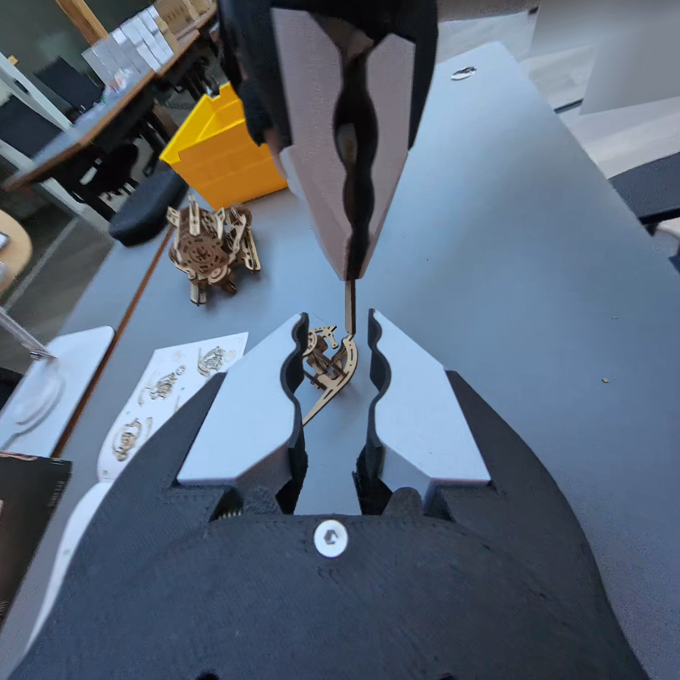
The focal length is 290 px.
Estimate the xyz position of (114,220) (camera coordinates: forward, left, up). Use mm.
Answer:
(548, 432, 230)

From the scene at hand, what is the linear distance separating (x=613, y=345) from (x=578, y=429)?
62 millimetres

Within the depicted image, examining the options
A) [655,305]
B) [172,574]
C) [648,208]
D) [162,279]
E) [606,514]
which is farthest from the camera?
[162,279]

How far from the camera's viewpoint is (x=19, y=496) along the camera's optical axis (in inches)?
10.33

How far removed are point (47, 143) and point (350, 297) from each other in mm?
3286

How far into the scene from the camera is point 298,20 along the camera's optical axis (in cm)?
10.3

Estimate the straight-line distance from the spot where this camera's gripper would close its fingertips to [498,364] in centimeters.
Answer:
12.7

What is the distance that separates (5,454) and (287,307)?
0.29 meters

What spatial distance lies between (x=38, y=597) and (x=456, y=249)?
47.7 centimetres

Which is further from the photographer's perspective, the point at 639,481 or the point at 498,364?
the point at 498,364

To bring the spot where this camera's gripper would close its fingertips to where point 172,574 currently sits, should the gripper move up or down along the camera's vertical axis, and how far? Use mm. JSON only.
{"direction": "down", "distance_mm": 52}

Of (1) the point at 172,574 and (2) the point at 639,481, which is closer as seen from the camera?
(1) the point at 172,574

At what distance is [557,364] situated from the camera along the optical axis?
189 millimetres

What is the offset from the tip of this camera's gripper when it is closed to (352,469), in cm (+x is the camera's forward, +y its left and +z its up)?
(5.0, -1.0, -10.6)

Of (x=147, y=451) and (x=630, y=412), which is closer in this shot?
(x=147, y=451)

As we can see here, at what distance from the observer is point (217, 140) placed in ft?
1.25

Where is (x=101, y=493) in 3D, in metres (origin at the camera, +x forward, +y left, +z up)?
(0.265, 0.222, -0.143)

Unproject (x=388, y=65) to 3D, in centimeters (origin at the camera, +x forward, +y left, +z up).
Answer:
(12.1, -2.1, 11.7)

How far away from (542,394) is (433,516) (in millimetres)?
162

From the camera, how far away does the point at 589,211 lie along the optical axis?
0.24 m

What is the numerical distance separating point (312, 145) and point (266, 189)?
38.0cm

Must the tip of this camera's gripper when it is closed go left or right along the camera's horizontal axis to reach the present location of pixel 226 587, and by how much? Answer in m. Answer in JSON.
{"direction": "left", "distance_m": 0.017}

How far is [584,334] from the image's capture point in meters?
0.19

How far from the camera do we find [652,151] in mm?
1085

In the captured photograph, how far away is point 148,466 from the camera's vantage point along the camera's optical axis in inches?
2.60

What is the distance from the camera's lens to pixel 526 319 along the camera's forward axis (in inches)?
8.34

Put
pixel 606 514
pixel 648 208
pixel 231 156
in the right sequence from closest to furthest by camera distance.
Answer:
1. pixel 606 514
2. pixel 648 208
3. pixel 231 156
